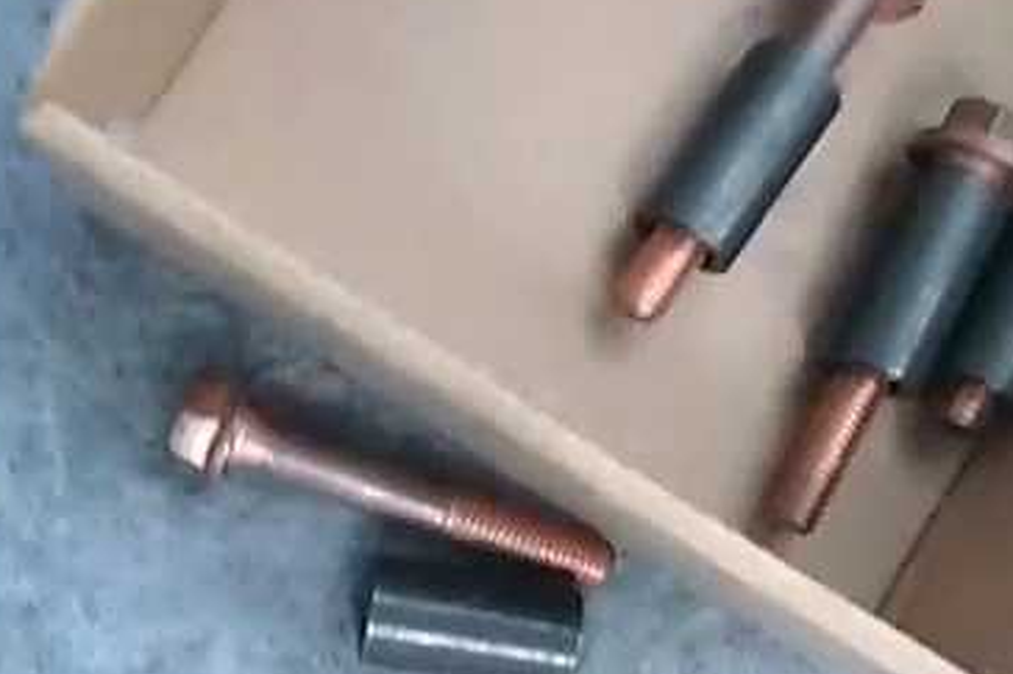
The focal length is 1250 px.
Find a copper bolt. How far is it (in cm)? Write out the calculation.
Pixel: (224, 433)
Edge pixels: (180, 412), (597, 584)
Span in pixels = sqrt((597 - 180)^2 + (584 - 412)^2) = 451 px
Actual span ≈ 7.4 cm
Distance from the camera = focal length * actual span / span in pixels = 1250 * 7.4 / 451 = 20.5 cm
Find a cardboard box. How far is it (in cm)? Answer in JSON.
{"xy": [391, 107], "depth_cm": 20.9}
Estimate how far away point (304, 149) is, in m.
0.208
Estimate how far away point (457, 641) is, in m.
0.201
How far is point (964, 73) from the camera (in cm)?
21.8
